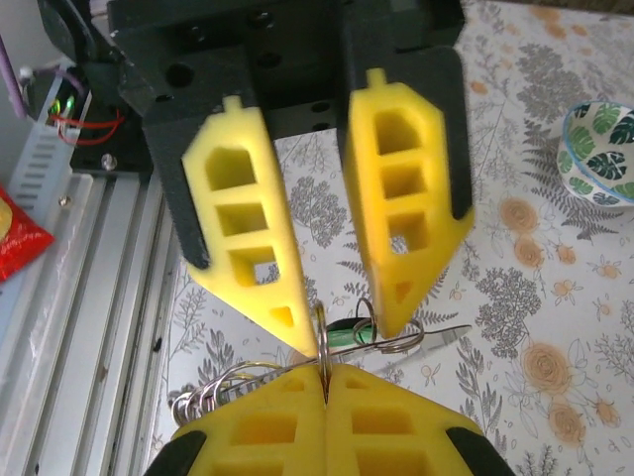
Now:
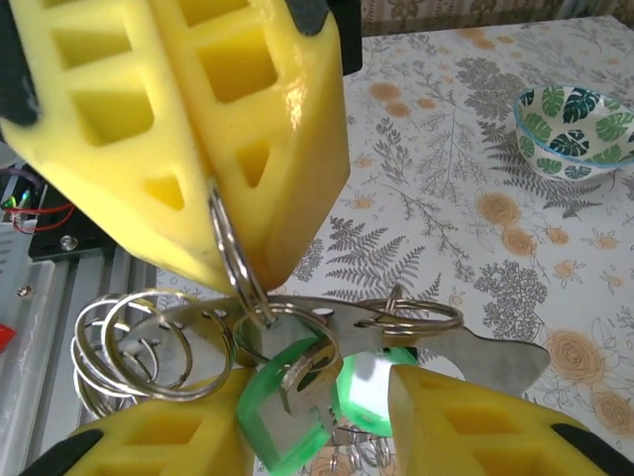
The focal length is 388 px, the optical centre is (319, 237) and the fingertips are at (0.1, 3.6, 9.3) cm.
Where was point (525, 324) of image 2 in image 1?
[512, 331]
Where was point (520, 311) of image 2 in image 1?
[511, 318]
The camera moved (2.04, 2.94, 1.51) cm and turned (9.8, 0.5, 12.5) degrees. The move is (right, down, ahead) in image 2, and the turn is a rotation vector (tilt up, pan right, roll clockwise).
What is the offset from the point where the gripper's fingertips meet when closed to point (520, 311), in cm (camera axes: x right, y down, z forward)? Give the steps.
Match in image 1: (511, 318)
Lens distortion: small
With the camera's turn undone = (511, 318) rotated by (-9.8, -0.5, -12.5) degrees = (536, 343)
Parallax in y = 343 - 311 = 32 px
Pixels from centre = 343 - 237 = 106 px
Depth = (focal length * move down - pixels from centre * move ahead) / parallax = (388 * 2.94 - 106 * 1.51) / 32 = (1140.72 - 160.06) / 32 = 980.66 / 32 = 30.6 cm
Right of the camera ≈ 16.0 cm
Down from the camera ≈ 5.9 cm
From the fingertips = (right, down, depth) - fingertips = (16.0, 5.9, 30.6) - (0.1, 3.6, 9.3) = (15.9, 2.3, 21.3) cm
Between the fingers? no
